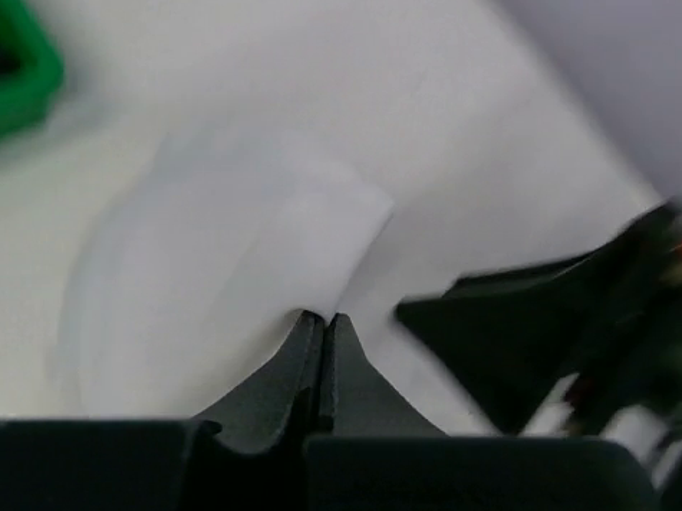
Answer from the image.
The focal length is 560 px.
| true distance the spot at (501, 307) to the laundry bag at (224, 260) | 0.185 m |
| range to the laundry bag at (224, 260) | 0.347 m |
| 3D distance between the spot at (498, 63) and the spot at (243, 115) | 0.225 m |
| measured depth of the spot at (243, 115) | 0.378 m |
